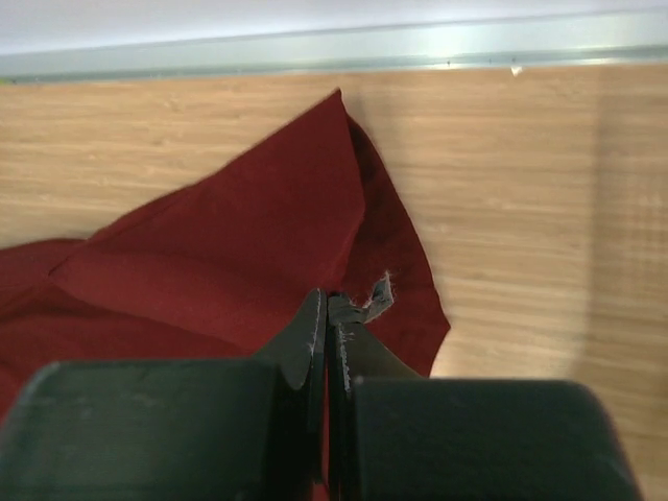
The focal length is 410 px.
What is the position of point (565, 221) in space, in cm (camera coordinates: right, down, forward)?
(13.5, -1.7, 23.9)

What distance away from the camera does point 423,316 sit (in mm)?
257

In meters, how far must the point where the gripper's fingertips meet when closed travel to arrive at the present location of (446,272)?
0.130

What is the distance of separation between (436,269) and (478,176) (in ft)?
0.208

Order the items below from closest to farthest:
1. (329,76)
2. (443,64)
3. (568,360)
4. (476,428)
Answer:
(476,428)
(568,360)
(443,64)
(329,76)

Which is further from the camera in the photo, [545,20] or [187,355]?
[187,355]

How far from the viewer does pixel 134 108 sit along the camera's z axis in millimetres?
337

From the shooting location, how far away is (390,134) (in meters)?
0.272

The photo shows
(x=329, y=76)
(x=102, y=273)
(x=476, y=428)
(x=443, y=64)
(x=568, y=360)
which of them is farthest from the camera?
(x=102, y=273)

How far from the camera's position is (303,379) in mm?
70

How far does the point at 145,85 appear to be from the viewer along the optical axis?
33.4 centimetres

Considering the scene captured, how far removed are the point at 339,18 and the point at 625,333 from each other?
27.2cm

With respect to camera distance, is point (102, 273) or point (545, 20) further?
point (102, 273)

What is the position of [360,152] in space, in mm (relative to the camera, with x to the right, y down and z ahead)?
(17, -65, 275)

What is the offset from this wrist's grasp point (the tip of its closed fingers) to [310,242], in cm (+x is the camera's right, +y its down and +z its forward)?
(-1.4, -2.3, 13.0)

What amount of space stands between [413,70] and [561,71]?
0.088 metres

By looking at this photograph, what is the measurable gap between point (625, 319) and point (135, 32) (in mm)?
414

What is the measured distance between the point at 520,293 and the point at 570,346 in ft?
0.131

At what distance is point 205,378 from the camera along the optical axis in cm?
3.4

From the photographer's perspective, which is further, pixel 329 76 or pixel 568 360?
pixel 329 76

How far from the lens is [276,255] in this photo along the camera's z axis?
0.286 metres

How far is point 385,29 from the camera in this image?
0.900 feet

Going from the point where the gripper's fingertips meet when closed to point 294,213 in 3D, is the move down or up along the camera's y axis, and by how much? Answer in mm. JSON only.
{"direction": "up", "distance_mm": 43}

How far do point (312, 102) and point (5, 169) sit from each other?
1.014 feet

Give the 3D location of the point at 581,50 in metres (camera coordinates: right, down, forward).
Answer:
(0.147, -0.119, 0.241)

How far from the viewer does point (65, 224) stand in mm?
355

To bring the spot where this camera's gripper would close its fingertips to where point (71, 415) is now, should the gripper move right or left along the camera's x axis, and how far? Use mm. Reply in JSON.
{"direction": "left", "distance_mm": 18}
